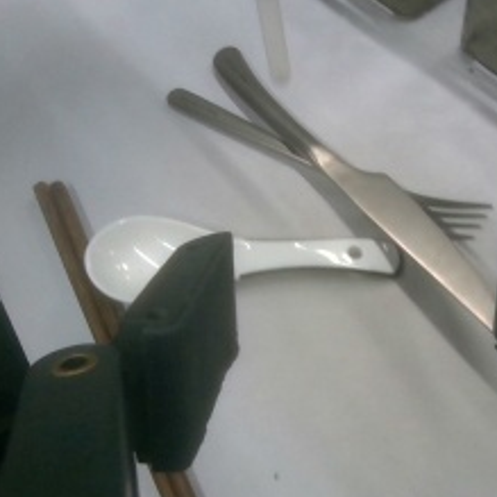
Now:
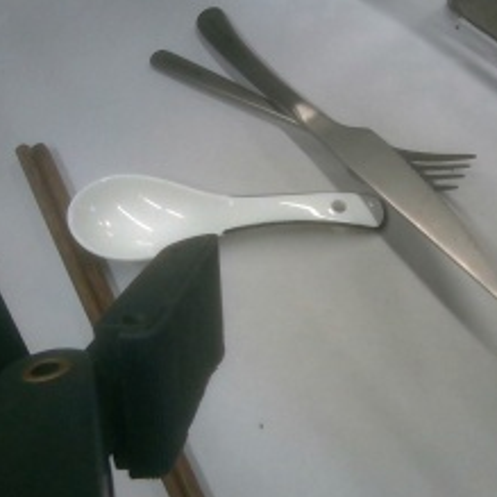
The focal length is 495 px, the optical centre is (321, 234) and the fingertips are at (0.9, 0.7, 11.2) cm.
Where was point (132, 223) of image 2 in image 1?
[150, 266]
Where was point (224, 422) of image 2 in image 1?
[238, 471]
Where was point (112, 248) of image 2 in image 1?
[128, 291]
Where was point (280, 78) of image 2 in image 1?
[296, 119]
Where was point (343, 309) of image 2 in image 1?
[359, 357]
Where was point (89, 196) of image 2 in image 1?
[107, 238]
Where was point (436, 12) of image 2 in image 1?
[450, 55]
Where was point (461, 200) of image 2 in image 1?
[478, 249]
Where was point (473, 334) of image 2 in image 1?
[489, 385]
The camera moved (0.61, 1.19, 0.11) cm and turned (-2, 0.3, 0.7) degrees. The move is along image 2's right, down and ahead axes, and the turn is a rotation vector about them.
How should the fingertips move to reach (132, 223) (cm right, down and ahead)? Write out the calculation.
Match in image 1: (150, 266)
Lens distortion: small
With the camera's turn undone = (150, 266) rotated by (2, -0.3, -0.7) degrees = (148, 251)
Parallax in y = 251 − 223 = 28 px
Pixels from centre = 251 − 234 = 17 px
Depth = (focal length × move down − pixels from centre × move ahead) / parallax = (495 × 1.19 − 17 × 0.11) / 28 = (589.05 − 1.87) / 28 = 587.18 / 28 = 21.0 cm
Right of the camera = (x − centre x) × depth / focal length = (132 − 321) × 21.0 / 495 = -8.0 cm
Down from the camera = (y − centre y) × depth / focal length = (223 − 234) × 21.0 / 495 = -0.5 cm
Offset = (right, down, depth) − fingertips = (-8.0, -0.5, 21.0) − (0.9, 0.7, 11.2) = (-8.9, -1.2, 9.8) cm
Between the fingers? no
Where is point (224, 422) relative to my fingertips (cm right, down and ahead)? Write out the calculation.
Match in image 1: (238, 471)
Lens distortion: small, but the point shifts too little to triangulate reliably
Depth by eye ≈ 18.7 cm
Right of the camera = (x − centre x) × depth / focal length = (224 − 321) × 18.7 / 495 = -3.7 cm
Down from the camera = (y − centre y) × depth / focal length = (422 − 234) × 18.7 / 495 = 7.1 cm
Offset = (right, down, depth) − fingertips = (-3.7, 7.1, 18.7) − (0.9, 0.7, 11.2) = (-4.6, 6.4, 7.5) cm
Between the fingers? no
